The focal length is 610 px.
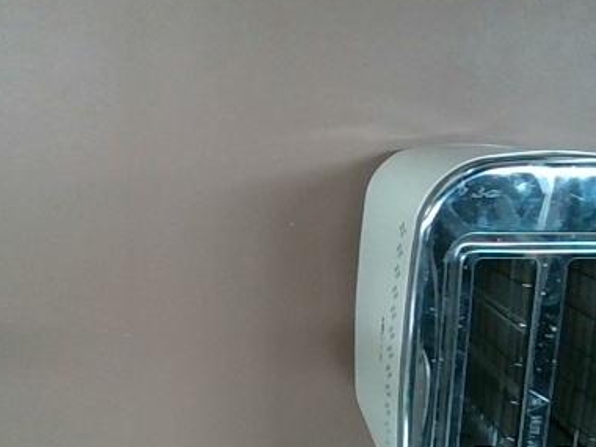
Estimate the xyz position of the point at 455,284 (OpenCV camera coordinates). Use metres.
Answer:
(0.088, 0.035, 0.353)

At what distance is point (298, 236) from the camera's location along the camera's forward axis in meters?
0.522

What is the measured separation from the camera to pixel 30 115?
1.596 ft

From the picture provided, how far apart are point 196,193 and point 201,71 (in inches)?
3.92

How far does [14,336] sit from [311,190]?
29.3 cm

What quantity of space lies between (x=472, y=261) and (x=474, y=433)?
0.426ft

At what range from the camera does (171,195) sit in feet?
1.664

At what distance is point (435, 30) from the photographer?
0.508 metres

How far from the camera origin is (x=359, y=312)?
504mm

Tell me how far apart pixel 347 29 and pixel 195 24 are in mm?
121

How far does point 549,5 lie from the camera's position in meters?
0.513

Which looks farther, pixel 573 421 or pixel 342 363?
pixel 342 363

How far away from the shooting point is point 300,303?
532mm

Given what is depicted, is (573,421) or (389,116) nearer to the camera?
(573,421)

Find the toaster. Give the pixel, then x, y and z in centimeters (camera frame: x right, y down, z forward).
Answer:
[519,345], at (13.0, 7.3, 37.3)

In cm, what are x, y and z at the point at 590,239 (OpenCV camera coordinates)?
(15.9, 0.9, 35.3)

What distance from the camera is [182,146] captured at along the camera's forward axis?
19.76 inches

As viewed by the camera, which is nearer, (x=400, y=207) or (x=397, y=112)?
(x=400, y=207)
